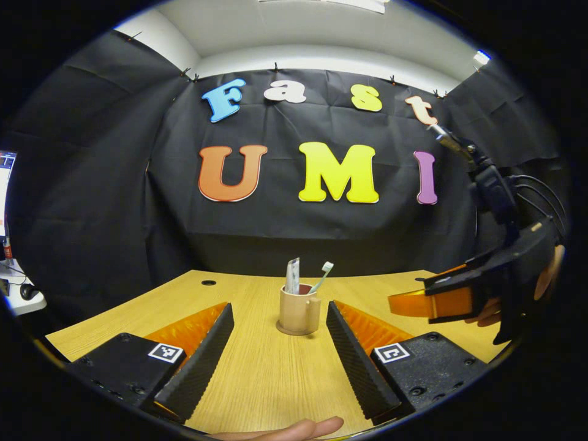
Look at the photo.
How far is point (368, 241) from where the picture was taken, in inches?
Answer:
I'd say 30.1in.
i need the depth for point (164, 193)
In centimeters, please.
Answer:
69.2cm, roughly.
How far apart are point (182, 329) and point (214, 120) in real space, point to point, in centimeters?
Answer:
98.0cm
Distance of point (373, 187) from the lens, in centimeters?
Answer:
About 78.7cm.
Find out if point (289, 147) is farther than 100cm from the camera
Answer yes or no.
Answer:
no
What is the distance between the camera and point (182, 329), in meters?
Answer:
About 0.088m from the camera.
